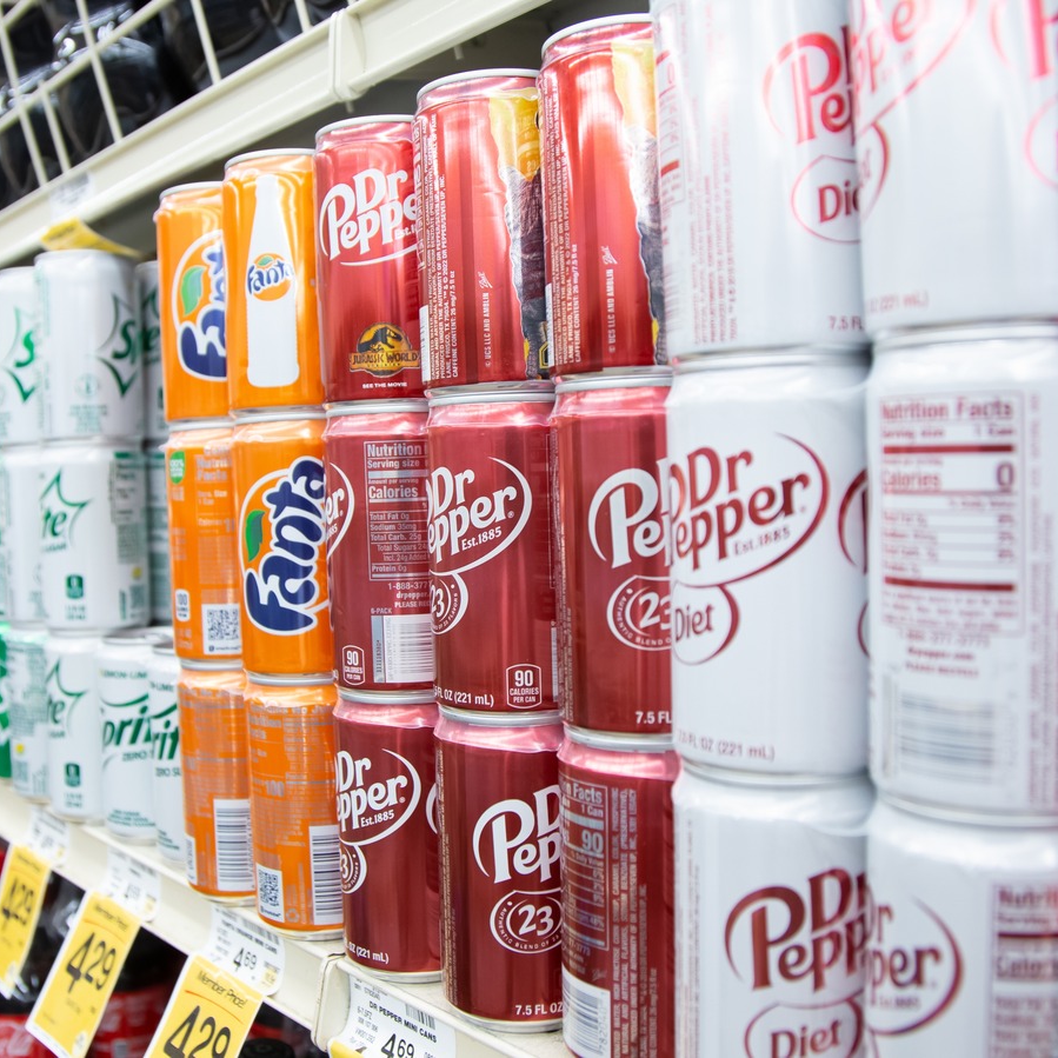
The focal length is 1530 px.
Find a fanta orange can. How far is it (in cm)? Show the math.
Position in the image: (283, 540)
Opposite edges: (277, 411), (288, 674)
Apparent size = sqrt((288 - 277)**2 + (674 - 411)**2) = 263 px
Physical size ~ 10.3 cm
Depth = focal length * physical size / apparent size = 1530 * 10.3 / 263 = 59.9 cm
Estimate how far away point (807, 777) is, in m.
0.393
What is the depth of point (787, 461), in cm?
38.6
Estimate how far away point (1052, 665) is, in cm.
34.4
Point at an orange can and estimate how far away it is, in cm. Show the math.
Position in the image: (272, 281)
Opposite edges: (267, 151), (275, 407)
Apparent size = sqrt((275 - 267)**2 + (407 - 151)**2) = 256 px
Physical size ~ 9.9 cm
Depth = focal length * physical size / apparent size = 1530 * 9.9 / 256 = 59.2 cm
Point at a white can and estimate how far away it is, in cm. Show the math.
Position in the image: (1000, 567)
Opposite edges: (1000, 330), (1004, 809)
Apparent size = sqrt((1004 - 1000)**2 + (809 - 330)**2) = 479 px
Physical size ~ 10.8 cm
Depth = focal length * physical size / apparent size = 1530 * 10.8 / 479 = 34.5 cm
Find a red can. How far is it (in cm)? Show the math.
Position in the image: (614, 554)
Opposite edges: (611, 373), (618, 731)
Apparent size = sqrt((618 - 611)**2 + (731 - 373)**2) = 358 px
Physical size ~ 10.5 cm
Depth = focal length * physical size / apparent size = 1530 * 10.5 / 358 = 44.9 cm
